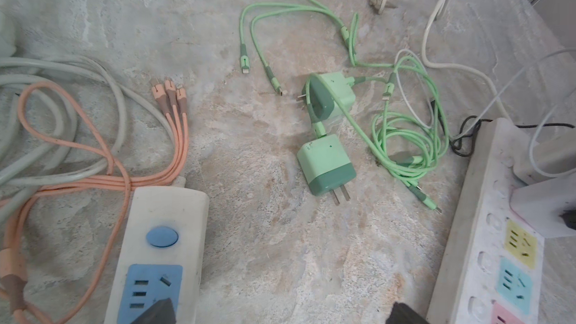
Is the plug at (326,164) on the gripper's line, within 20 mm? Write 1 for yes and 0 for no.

0

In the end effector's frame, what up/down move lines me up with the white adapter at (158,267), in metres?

0.033 down

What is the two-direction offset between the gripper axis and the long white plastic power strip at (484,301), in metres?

0.180 right / 0.093 down

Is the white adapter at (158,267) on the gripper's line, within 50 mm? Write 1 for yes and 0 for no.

0

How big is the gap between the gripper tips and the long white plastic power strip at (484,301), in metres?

0.214

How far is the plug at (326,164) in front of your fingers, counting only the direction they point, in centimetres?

13.5

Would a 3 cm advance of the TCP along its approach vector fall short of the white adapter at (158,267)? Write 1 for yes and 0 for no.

1

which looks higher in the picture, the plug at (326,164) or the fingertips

the plug at (326,164)

